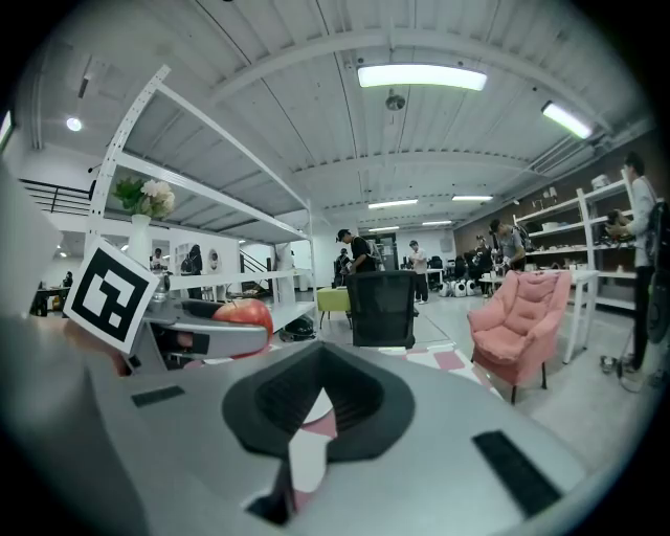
Q1. How far does the apple at column 243, row 312 sit from pixel column 461, row 207 (m)? Tell me briefly.
A1. ~6.01 m

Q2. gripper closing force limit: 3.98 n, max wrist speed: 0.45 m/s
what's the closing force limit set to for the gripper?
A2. 3.98 n

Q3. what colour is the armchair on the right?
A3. pink

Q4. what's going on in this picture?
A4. a fisheye view from a gripper in a big white-ceilinged workshop, with a piece of fruit, a vase of flowers, some chairs, shelves and a few people around.

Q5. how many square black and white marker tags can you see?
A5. there's just one marker tag.

